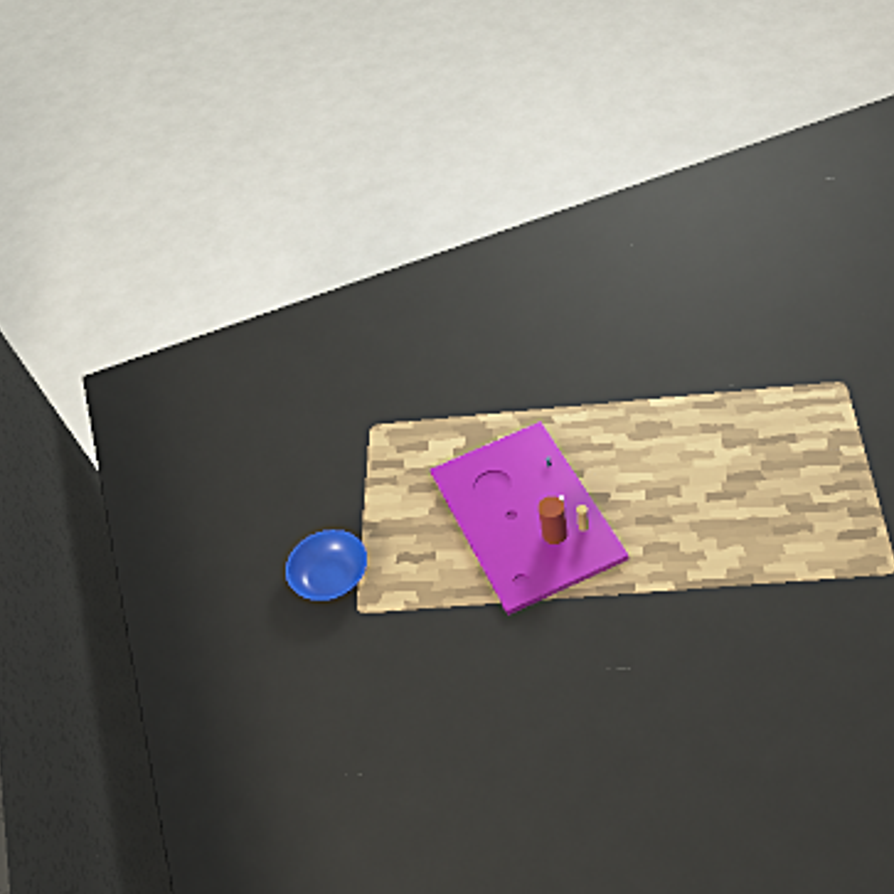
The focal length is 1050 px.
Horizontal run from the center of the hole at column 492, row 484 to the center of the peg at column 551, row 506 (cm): 9.9 cm
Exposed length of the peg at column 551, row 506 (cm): 5.0 cm
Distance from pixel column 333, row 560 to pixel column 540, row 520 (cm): 23.5 cm
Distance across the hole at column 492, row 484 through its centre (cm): 4.2 cm
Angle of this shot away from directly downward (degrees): 41 deg
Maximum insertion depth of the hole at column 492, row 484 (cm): 0.4 cm
